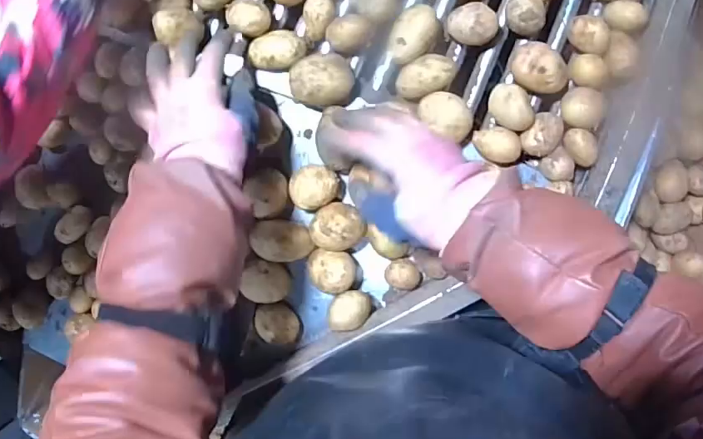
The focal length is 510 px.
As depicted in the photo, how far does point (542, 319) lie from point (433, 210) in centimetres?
11.0

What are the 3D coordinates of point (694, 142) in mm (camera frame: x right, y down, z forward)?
(472, -118, 592)

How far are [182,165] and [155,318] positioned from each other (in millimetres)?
110

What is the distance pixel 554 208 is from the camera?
33.8cm

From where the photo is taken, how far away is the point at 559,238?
0.324 m

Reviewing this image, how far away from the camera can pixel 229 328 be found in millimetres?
392

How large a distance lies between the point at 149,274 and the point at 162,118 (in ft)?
0.496

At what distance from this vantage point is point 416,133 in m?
0.380

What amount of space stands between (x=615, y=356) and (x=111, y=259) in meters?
0.359

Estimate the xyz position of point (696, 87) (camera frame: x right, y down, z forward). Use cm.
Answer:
(48.5, -20.1, 59.5)

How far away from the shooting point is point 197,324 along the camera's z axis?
353 mm

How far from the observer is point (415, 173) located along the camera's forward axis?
1.210ft

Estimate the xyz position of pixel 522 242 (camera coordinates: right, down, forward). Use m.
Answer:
(0.112, 0.014, 0.325)

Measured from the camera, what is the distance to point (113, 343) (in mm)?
307

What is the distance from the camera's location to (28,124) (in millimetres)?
306

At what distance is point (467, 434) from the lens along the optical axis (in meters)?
0.224

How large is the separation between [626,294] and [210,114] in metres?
0.338

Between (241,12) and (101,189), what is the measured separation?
24.2cm
